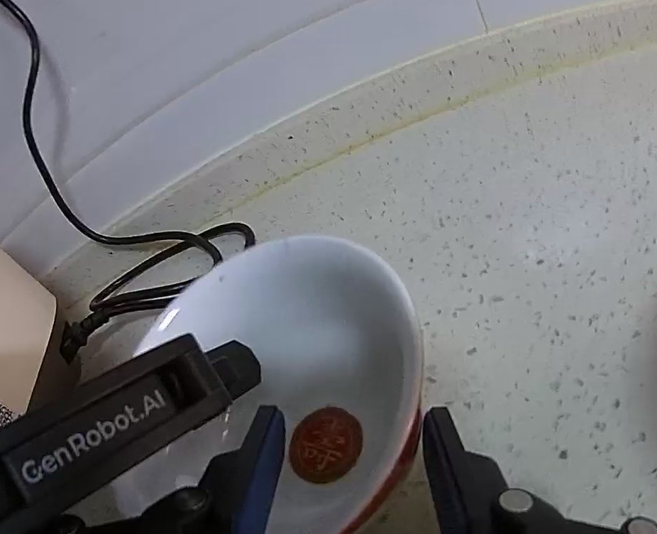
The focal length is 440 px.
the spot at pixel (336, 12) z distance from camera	25.8 cm.
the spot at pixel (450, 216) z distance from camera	20.7 cm.
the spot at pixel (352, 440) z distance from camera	13.0 cm.
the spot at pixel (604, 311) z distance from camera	13.3 cm.
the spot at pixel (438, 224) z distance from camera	20.6 cm.
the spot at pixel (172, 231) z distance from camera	33.5 cm.
